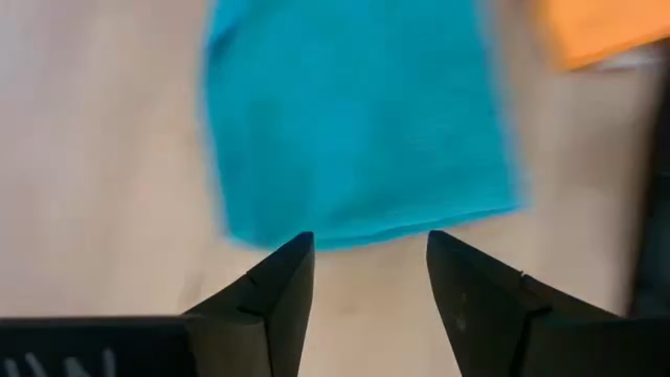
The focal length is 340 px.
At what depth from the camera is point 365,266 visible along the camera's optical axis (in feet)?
0.626

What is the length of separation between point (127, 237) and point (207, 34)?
13.0 cm

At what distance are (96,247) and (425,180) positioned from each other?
195 millimetres

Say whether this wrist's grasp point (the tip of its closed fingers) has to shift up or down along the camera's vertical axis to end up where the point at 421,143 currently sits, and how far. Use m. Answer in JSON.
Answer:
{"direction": "up", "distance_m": 0.046}

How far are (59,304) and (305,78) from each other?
195 mm

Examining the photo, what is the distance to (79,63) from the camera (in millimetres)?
204

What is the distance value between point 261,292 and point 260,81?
15.8 centimetres

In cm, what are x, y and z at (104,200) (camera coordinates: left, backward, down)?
(13.8, -19.9, 0.5)

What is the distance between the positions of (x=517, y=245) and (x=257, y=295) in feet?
0.556

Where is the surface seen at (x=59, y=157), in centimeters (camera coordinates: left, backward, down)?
(16.8, -20.1, -2.0)

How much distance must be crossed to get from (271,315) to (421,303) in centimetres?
14.4

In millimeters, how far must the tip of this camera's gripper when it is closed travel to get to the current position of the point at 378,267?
85

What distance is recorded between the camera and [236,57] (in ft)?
0.652

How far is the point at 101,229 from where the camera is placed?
0.649 ft

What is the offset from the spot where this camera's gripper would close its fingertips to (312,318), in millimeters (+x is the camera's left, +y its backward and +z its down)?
(24, -81, 52)

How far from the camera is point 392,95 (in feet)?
0.634

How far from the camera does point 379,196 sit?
0.190 metres

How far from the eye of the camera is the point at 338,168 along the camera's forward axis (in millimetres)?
193

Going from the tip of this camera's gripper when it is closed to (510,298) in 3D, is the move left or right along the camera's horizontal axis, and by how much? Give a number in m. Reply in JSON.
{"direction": "right", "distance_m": 0.022}

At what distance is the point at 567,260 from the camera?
18.7cm

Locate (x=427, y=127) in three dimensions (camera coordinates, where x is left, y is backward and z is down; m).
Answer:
(-0.051, -0.192, -0.036)

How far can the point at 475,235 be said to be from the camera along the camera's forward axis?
190mm
